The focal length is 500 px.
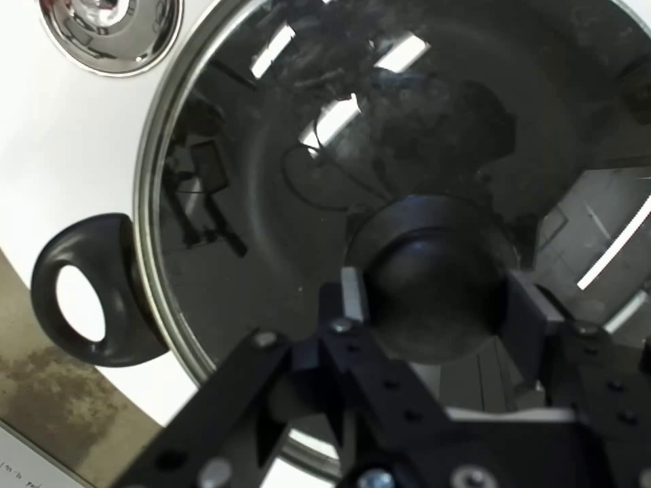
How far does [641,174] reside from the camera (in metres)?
0.201

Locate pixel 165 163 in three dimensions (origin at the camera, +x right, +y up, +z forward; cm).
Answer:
(-7.2, 3.6, 22.7)

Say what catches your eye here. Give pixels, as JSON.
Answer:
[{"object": "large glass lid", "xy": [458, 129]}]

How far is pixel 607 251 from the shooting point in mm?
209

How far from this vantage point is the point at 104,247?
0.832 feet

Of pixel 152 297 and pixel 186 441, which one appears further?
pixel 152 297

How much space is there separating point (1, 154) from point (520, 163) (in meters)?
0.351

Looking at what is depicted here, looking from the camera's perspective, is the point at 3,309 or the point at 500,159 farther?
the point at 3,309

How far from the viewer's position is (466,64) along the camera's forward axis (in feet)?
0.664

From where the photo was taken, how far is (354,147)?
216 mm

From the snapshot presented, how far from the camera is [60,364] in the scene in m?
1.426

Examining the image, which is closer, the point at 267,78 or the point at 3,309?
the point at 267,78

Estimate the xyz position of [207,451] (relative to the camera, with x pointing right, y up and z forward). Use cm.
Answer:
(-2.0, -3.5, 8.5)

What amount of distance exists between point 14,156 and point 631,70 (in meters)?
0.382

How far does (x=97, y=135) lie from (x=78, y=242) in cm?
12.8

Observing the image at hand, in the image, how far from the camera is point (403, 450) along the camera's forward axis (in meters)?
0.080

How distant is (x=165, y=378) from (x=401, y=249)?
0.322 m

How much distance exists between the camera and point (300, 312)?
0.237 m
